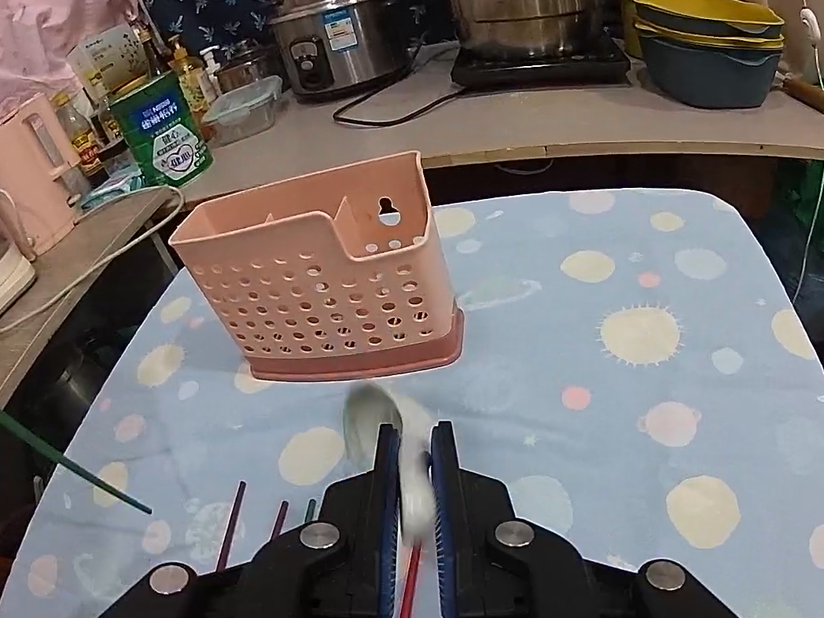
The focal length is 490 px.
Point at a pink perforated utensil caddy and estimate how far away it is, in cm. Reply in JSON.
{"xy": [326, 281], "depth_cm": 32.1}
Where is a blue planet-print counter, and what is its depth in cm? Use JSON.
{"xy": [688, 422], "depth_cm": 27.6}
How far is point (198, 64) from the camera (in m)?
0.958
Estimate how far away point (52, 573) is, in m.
0.293
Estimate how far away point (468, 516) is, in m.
0.080
